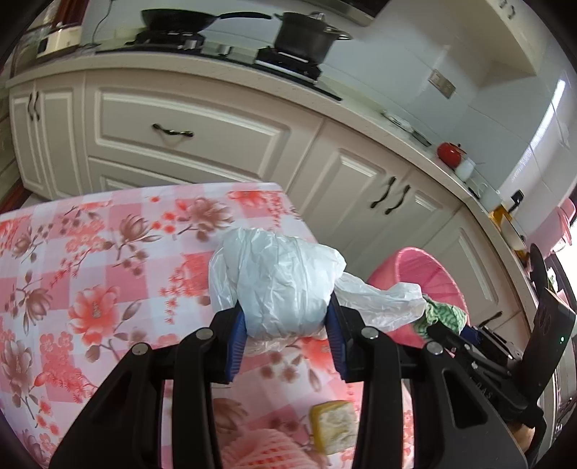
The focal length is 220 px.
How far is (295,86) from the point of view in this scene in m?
0.400

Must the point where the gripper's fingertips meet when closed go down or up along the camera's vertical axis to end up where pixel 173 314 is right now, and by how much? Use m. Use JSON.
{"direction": "down", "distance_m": 0.053}

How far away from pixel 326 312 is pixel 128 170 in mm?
753

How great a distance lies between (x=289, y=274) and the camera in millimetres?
100

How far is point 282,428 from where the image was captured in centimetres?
17.6

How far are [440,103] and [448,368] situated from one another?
1.342 meters

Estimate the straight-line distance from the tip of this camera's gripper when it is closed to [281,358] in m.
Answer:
0.152

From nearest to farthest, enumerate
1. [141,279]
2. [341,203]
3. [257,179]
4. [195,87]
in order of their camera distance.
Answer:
[141,279] → [195,87] → [257,179] → [341,203]

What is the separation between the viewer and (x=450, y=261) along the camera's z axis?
0.639m

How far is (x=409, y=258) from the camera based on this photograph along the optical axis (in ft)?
1.326

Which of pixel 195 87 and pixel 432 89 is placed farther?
pixel 432 89

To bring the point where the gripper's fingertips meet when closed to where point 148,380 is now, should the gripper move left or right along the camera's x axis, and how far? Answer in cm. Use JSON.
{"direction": "left", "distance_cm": 4.5}

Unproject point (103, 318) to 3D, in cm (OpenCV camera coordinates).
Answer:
(-20.8, 9.1, 17.5)

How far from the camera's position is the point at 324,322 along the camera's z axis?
0.105m

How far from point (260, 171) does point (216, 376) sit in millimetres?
583

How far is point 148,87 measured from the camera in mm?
390

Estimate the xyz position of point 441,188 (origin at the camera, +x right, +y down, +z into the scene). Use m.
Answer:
(0.503, -0.161, 0.588)

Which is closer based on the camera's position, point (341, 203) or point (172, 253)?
point (172, 253)

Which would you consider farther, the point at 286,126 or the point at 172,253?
the point at 286,126

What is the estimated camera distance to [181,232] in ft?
0.979

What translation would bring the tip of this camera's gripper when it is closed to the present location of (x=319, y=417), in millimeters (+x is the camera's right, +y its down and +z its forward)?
(34, 156, 46)

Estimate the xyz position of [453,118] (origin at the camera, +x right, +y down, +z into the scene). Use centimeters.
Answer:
(95.3, -67.8, 86.6)

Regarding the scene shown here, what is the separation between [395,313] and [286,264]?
76mm

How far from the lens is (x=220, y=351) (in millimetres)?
71

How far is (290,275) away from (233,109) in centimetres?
50.7

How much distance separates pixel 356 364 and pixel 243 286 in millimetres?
61

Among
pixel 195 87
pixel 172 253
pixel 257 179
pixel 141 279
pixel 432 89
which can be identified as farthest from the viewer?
pixel 432 89
